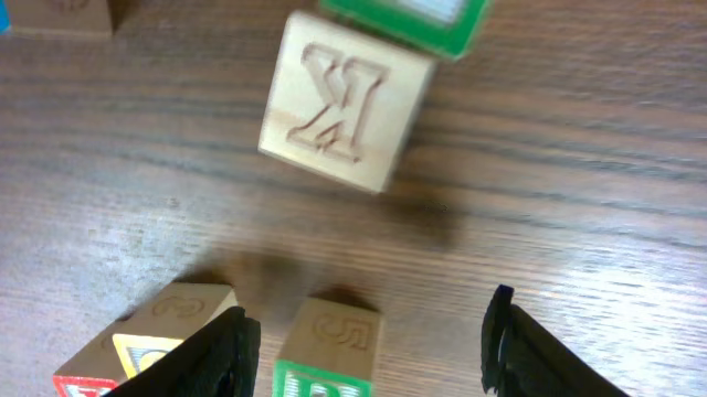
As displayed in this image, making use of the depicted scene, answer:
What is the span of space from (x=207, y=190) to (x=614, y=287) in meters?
0.14

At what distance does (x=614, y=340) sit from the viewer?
11.8 cm

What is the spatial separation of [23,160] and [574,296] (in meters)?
0.20

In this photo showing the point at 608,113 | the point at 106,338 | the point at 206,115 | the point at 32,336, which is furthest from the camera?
the point at 32,336

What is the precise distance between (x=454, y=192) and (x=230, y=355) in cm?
7.5

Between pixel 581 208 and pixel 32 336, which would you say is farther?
pixel 32 336

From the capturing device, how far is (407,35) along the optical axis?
6.8 cm

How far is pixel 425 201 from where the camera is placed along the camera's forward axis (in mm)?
112

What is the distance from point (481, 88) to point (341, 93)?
1.75 inches

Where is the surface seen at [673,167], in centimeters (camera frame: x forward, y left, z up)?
(9.6, -8.7, 0.8)

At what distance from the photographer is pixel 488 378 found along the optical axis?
9.1 cm

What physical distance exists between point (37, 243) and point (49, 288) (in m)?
0.02

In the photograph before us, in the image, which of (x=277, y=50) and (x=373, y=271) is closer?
(x=277, y=50)

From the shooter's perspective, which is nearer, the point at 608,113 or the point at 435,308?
the point at 608,113

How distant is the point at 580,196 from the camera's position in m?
0.10

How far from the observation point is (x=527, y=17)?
0.294ft

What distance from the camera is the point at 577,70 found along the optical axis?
0.302ft

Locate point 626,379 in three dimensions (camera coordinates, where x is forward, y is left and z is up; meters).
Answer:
(0.122, -0.095, -0.063)

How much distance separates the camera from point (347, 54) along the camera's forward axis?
0.237ft

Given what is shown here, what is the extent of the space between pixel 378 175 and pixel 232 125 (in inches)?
2.32

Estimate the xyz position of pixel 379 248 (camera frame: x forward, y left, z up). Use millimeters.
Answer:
(121, -10, -17)

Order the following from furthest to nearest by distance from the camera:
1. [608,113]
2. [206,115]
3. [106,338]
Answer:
1. [106,338]
2. [206,115]
3. [608,113]

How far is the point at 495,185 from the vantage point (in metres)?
0.11
